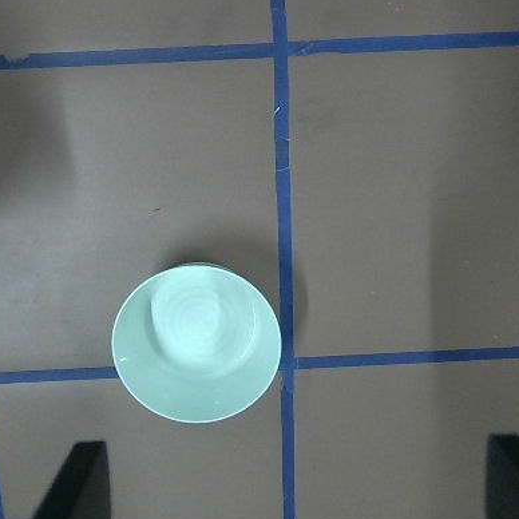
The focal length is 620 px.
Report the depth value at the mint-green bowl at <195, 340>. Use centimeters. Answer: It's roughly 47.8 centimeters from the lens.
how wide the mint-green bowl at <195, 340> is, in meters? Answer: Approximately 0.118 meters.
